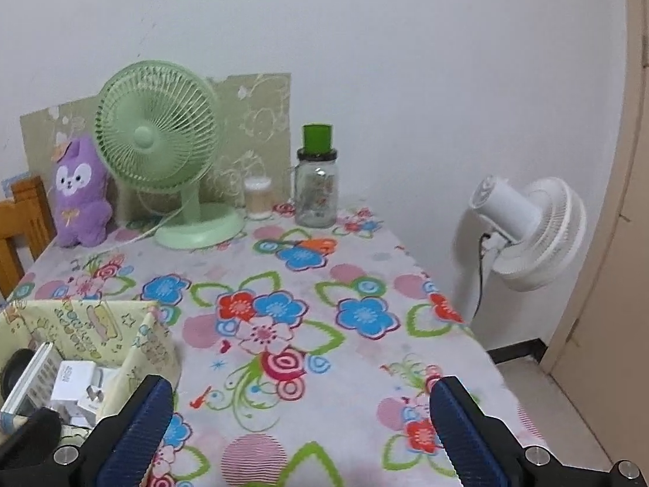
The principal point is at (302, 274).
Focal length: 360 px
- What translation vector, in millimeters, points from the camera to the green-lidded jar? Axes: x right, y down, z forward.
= [25, -186, 613]
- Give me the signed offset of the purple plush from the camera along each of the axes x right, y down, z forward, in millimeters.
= [-414, -133, 593]
